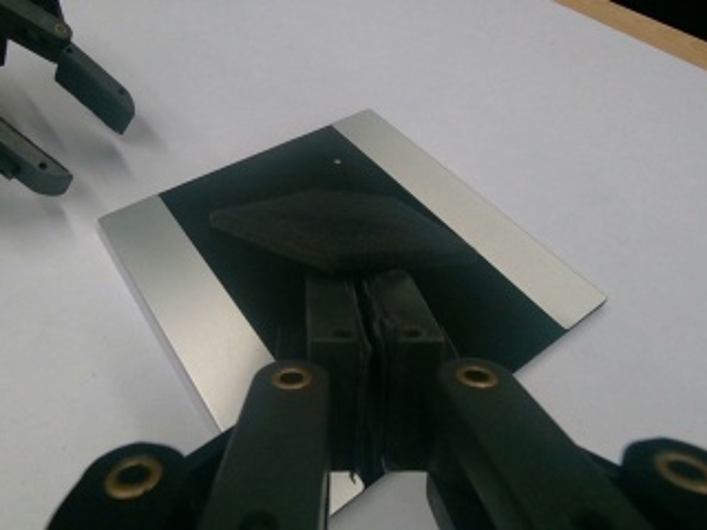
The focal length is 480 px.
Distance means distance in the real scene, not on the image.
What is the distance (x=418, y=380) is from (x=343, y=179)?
177 mm

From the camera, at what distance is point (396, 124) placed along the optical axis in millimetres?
277

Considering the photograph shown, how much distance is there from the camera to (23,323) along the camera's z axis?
0.579ft

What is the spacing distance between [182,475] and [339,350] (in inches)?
1.21

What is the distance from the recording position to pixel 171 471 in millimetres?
55

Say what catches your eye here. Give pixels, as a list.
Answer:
- small dark cloth [334,226]

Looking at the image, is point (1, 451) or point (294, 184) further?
point (294, 184)

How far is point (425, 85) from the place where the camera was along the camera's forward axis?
0.306 m

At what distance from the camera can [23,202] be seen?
213 mm

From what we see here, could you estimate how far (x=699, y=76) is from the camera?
340mm

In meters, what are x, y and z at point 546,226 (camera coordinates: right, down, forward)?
(0.092, -0.019, 0.238)

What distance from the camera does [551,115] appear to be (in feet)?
0.972

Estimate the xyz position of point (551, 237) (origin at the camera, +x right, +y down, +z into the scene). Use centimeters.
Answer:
(9.3, -1.3, 23.4)

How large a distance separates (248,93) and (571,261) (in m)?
0.198

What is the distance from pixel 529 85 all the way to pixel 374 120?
0.112 meters

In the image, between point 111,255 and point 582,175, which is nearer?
point 111,255

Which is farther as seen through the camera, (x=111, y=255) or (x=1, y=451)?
(x=111, y=255)

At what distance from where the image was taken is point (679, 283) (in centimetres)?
22.5
